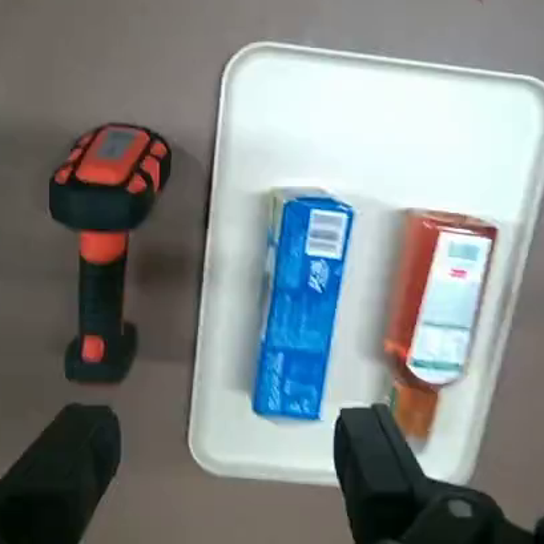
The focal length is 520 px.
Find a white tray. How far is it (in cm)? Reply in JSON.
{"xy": [365, 97], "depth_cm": 40.5}
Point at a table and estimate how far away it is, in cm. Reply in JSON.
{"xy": [3, 371], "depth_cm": 46.2}
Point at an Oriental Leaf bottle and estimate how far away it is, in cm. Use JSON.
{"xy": [447, 297], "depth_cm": 38.2}
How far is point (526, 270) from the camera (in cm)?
44.1
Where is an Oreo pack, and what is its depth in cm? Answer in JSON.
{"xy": [305, 305], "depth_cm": 38.8}
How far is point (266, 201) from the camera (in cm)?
42.5
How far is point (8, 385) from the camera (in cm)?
46.5
